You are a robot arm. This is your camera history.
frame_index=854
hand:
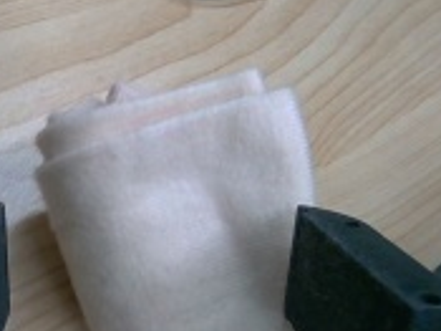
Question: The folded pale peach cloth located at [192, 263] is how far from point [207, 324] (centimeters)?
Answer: 1.2 centimeters

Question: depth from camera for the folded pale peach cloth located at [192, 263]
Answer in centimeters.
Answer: 10.1 centimeters

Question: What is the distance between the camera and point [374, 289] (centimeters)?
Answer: 7.8 centimeters

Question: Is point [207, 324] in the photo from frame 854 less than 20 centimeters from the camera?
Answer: yes

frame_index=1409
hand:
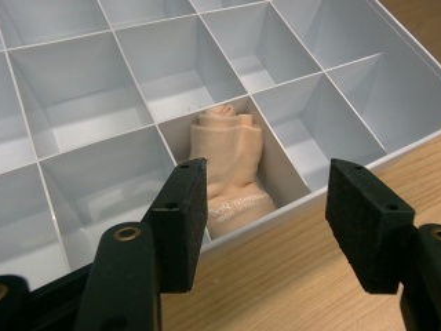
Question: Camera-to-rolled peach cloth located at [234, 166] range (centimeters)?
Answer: 18.6 centimeters

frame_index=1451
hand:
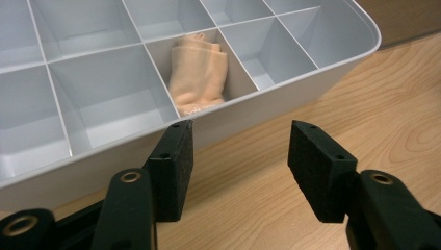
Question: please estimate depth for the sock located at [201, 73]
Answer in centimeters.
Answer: 17.2 centimeters

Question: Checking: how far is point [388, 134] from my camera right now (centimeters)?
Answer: 24.3 centimeters

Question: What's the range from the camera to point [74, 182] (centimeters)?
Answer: 12.2 centimeters

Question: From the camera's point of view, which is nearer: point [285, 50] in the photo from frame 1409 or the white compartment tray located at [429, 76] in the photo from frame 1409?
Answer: the white compartment tray located at [429, 76] in the photo from frame 1409

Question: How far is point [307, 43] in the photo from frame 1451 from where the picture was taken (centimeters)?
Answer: 25.5 centimeters

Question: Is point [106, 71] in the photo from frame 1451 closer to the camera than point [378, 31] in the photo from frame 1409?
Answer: yes

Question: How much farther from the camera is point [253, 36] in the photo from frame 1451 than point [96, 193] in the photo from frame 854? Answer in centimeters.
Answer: 12.2 centimeters

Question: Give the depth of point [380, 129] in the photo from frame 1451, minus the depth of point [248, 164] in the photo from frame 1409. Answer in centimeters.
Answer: 5.1 centimeters

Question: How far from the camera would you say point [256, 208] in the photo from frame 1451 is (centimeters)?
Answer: 18.2 centimeters

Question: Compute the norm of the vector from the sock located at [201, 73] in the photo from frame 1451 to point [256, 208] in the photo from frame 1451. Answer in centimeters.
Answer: 11.5 centimeters

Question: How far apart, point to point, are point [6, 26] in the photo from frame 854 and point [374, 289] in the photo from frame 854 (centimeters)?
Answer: 13.2 centimeters

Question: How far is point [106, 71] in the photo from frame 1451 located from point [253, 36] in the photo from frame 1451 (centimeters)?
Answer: 13.4 centimeters

